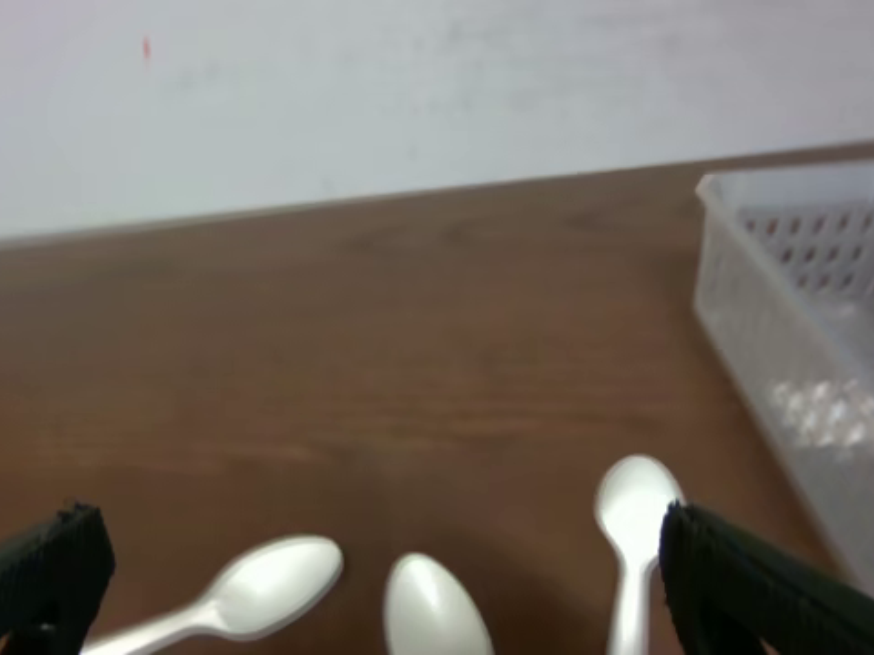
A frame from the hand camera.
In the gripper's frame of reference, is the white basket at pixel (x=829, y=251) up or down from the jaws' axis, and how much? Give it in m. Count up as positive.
-0.04
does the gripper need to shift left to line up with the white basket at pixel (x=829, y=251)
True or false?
false
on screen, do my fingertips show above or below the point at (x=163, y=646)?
above
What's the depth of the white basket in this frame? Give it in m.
0.36
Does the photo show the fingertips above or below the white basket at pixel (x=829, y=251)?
below
